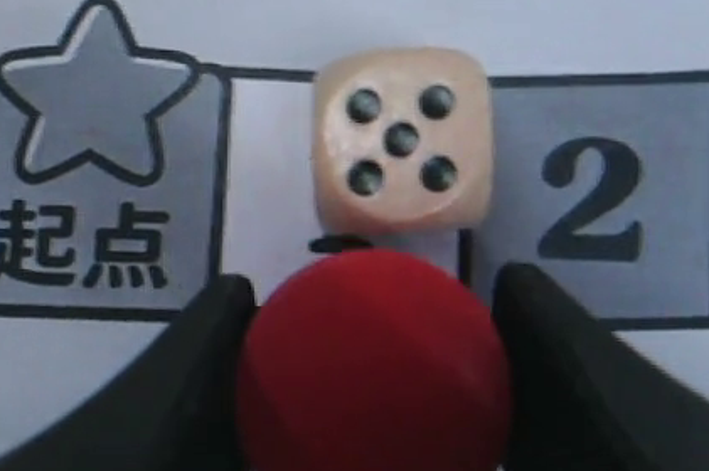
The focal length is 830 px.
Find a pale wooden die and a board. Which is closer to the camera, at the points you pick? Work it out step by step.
Pale wooden die: at (403, 150), depth ≈ 13.1 cm
Board: at (687, 121), depth ≈ 15.7 cm
Comparison: 13.1 < 15.7
Closer: pale wooden die
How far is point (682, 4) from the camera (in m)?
0.159
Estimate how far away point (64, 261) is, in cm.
16.1
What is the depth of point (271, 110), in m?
0.162
